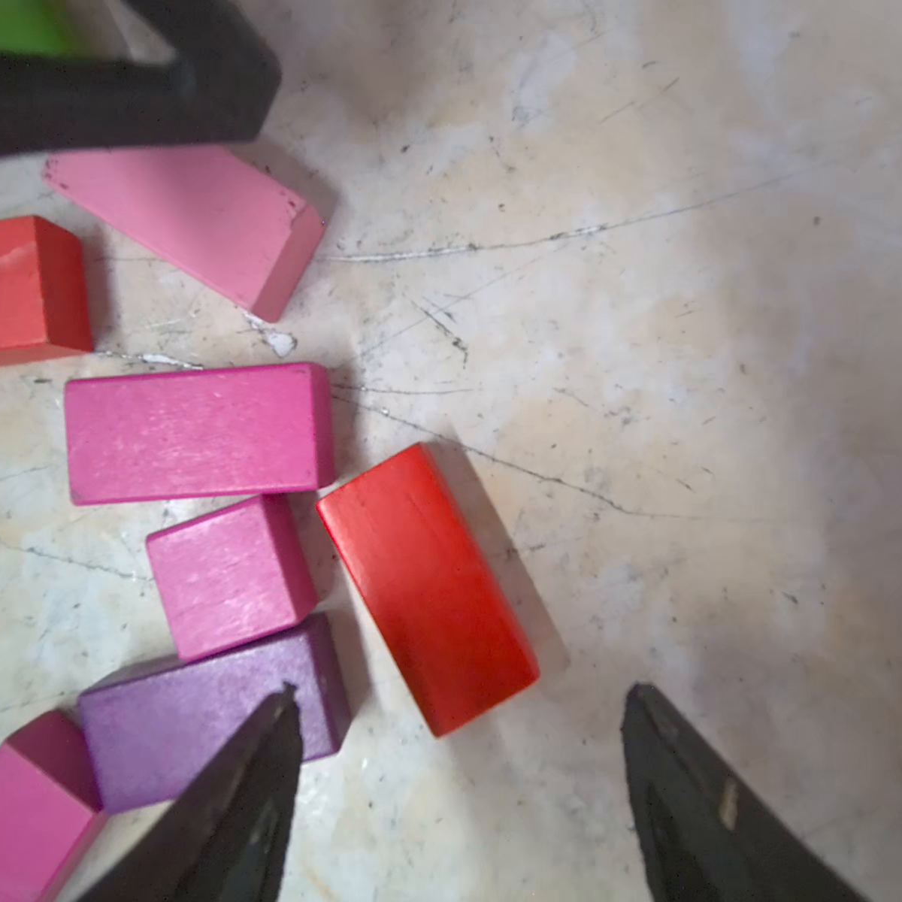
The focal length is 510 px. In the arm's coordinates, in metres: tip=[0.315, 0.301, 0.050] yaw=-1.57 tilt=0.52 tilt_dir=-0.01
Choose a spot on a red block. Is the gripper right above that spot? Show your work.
Red block: pixel (426, 584)
Spot straight below the gripper: (455, 681)
Gap right in the image ≈ -0.007 m
Gap up in the image ≈ 0.021 m
Image right, in the arm's axes = (cos(yaw), sin(yaw)) = (cos(-1.57), sin(-1.57)) = (0.001, -1.000)
Image up, in the arm's axes = (-sin(yaw), cos(yaw)) = (1.000, 0.001)
Move = gap right × image right + gap up × image up = -0.007 × (0.001, -1.000) + 0.021 × (1.000, 0.001) = (0.021, 0.007) m
Goal = tip + move = (0.315, 0.301) + (0.021, 0.007) = (0.336, 0.308) m
Length of the move = √(0.021² + 0.007²) = 0.022 m
Lined up (within 0.02 m)? 0.022 ≥ 0.02, so no
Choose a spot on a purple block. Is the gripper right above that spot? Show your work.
Purple block: pixel (197, 719)
Spot straight below the gripper: (455, 681)
Gap right in the image ≈ -0.062 m
Gap up in the image ≈ -0.010 m
Image right, in the arm's axes = (cos(yaw), sin(yaw)) = (cos(-1.57), sin(-1.57)) = (0.001, -1.000)
Image up, in the arm's axes = (-sin(yaw), cos(yaw)) = (1.000, 0.001)
Move = gap right × image right + gap up × image up = -0.062 × (0.001, -1.000) + (-0.010) × (1.000, 0.001) = (-0.010, 0.062) m
Goal = tip + move = (0.315, 0.301) + (-0.010, 0.062) = (0.305, 0.363) m
Length of the move = √((-0.010)² + 0.062²) = 0.063 m
Lined up (within 0.02 m)? 0.063 ≥ 0.02, so no
